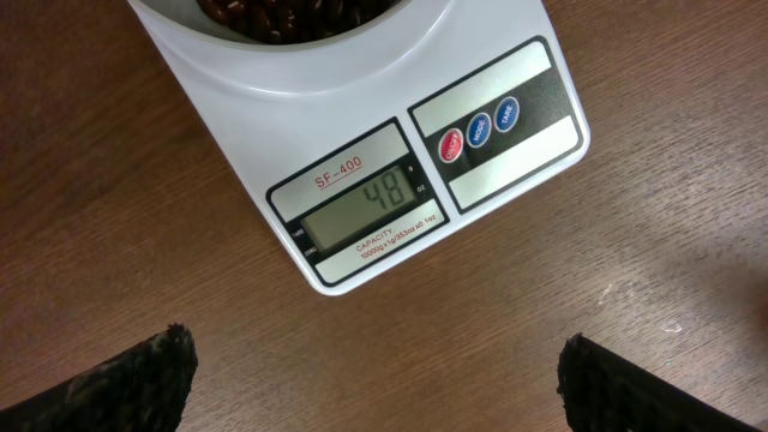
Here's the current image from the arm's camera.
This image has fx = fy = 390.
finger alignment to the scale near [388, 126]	0.2 cm right, then 3.2 cm up
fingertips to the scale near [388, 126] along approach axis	10.1 cm
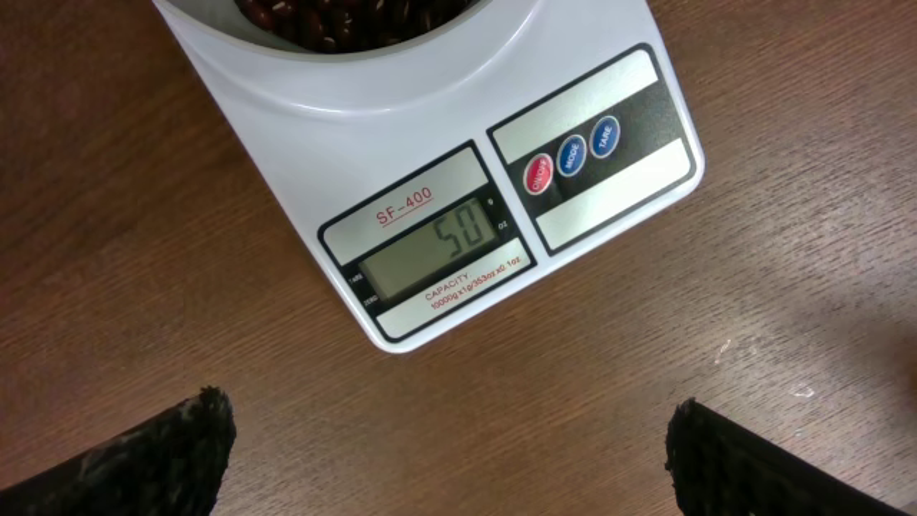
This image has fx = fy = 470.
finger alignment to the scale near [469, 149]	0.4 cm right, then 3.3 cm up
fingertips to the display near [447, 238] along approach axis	9.5 cm
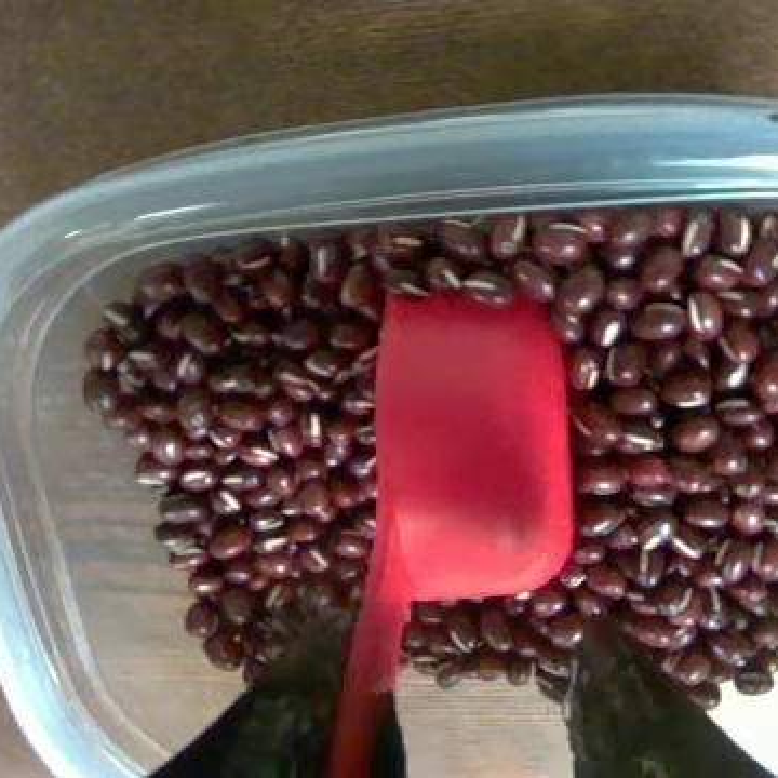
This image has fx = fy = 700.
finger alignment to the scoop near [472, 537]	0.0 cm left, then 0.8 cm up
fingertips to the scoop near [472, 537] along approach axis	1.3 cm
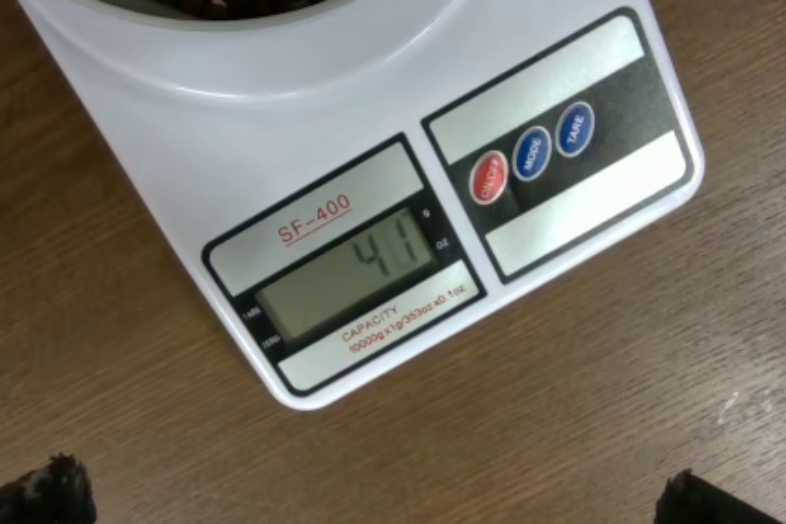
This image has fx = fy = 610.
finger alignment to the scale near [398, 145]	0.4 cm right, then 3.3 cm up
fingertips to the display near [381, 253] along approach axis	9.5 cm
